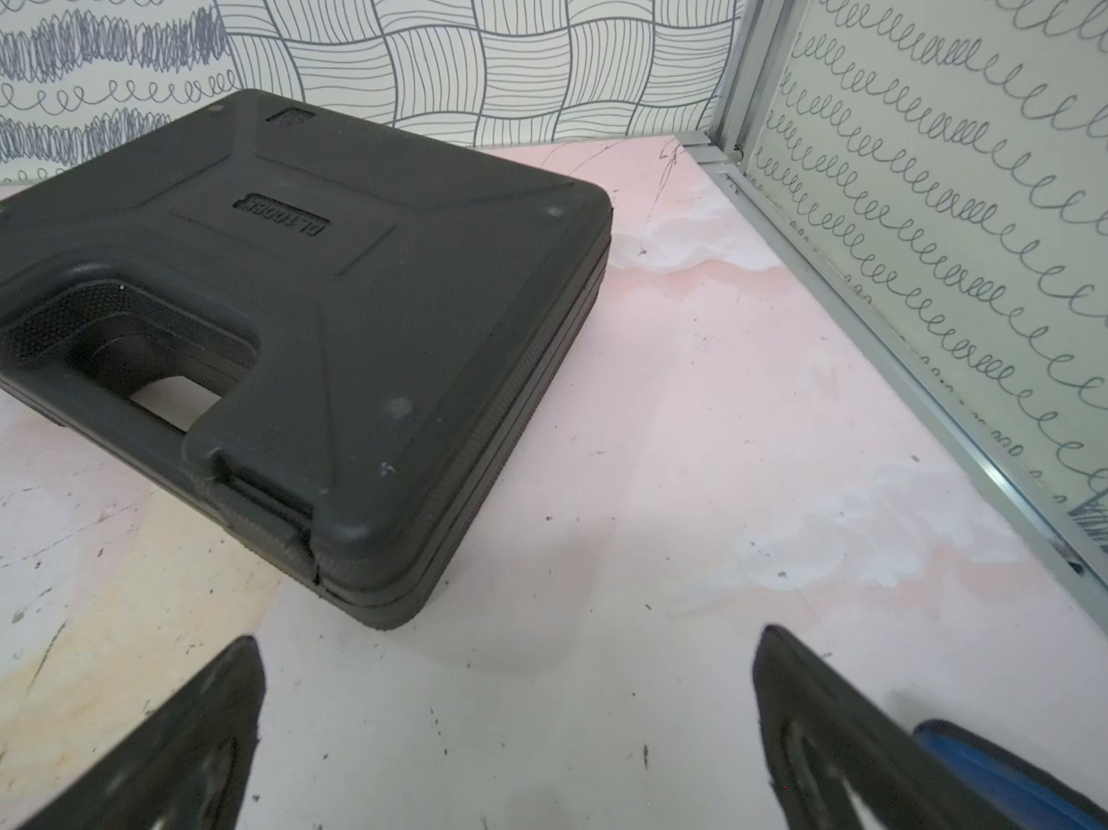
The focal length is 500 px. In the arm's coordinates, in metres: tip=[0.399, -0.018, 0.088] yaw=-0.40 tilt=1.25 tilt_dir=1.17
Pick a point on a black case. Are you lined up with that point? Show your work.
Black case: pixel (323, 262)
Where the gripper would land if lowered vertically: (499, 747)
Offset right in the picture: about -0.067 m
Offset up in the picture: about 0.125 m
Picture right, in the arm's axes = (cos(yaw), sin(yaw)) = (cos(-0.40), sin(-0.40)) = (0.921, -0.389)
Picture up, in the arm's axes = (-sin(yaw), cos(yaw)) = (0.389, 0.921)
Move = offset right * picture right + offset up * picture up = -0.067 * (0.921, -0.389) + 0.125 * (0.389, 0.921) = (-0.013, 0.141) m
Target = tip + move = (0.399, -0.018) + (-0.013, 0.141) = (0.386, 0.123) m
Distance to move = sqrt((-0.013)^2 + 0.141^2) = 0.142 m
Lined up (within 0.02 m)? 0.142 >= 0.02, so no
